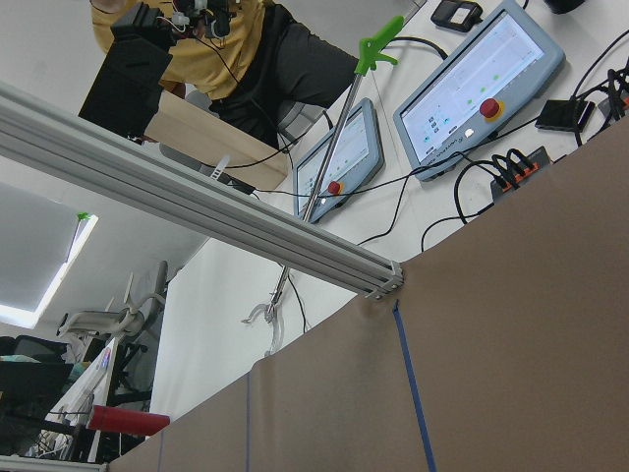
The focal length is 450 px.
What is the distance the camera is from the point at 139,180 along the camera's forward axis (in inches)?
18.19

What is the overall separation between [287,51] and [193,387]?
1.070 m

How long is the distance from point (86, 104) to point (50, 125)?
796 millimetres

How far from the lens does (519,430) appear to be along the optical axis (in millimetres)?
459

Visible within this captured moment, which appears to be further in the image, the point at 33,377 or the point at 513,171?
the point at 33,377

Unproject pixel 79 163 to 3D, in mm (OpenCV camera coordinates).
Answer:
(-228, -68, 438)

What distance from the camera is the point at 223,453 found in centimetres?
88.1

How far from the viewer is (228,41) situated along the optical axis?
146.1 centimetres

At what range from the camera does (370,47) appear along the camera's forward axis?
994mm

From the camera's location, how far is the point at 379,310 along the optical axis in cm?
67.4

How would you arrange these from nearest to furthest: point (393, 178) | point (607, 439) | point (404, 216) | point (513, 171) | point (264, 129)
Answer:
point (607, 439), point (513, 171), point (404, 216), point (393, 178), point (264, 129)

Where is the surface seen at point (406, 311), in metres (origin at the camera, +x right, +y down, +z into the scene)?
(0.126, 0.107, 0.633)

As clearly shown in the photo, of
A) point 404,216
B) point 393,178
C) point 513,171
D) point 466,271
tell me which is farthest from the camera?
point 393,178

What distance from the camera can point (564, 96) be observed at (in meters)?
0.673

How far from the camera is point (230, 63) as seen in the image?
4.913ft

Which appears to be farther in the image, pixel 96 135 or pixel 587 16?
pixel 587 16

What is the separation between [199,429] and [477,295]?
72.5cm

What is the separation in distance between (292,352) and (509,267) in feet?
1.399

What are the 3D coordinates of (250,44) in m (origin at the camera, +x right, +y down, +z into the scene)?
(-0.216, -0.624, 1.495)

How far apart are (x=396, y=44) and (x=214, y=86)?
0.722 meters

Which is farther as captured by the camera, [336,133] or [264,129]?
[264,129]

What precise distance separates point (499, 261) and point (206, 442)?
725mm

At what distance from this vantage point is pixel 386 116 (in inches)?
40.48
